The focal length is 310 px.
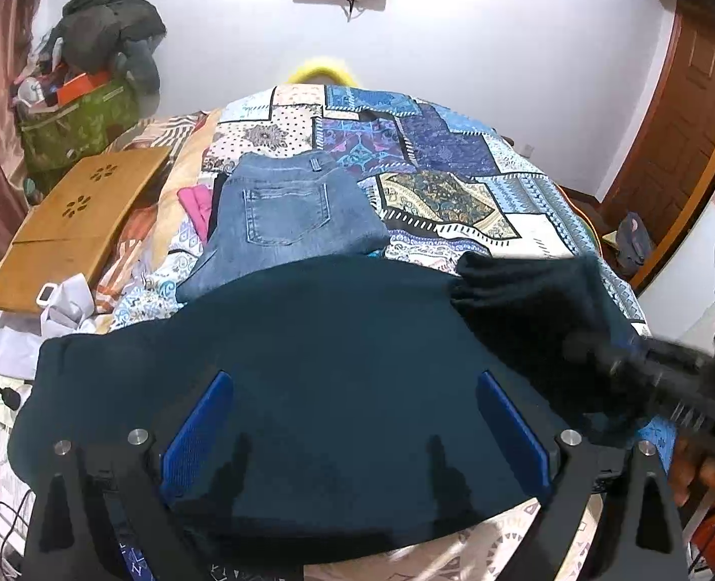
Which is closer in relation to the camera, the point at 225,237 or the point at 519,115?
the point at 225,237

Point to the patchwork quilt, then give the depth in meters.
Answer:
(544,223), 0.479 meters

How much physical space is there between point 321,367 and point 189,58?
1.640m

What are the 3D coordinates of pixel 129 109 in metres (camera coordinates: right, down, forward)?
(-1.144, -0.907, 1.041)

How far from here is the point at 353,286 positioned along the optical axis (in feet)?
0.847

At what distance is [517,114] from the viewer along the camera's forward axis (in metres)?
1.403

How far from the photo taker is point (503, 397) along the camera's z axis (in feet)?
0.296

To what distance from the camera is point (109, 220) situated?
1.401 feet

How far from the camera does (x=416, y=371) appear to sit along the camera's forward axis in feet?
0.672

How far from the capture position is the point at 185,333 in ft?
0.741

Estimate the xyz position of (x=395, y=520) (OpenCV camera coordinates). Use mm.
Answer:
(20, 120, 128)

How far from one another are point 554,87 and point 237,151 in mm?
1791

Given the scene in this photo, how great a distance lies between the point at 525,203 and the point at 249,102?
2.216ft

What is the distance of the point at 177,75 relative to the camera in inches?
42.46

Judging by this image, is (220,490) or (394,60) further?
(394,60)

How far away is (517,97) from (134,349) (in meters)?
1.912

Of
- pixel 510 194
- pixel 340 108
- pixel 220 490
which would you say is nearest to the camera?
pixel 220 490

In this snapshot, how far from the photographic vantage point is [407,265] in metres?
0.286
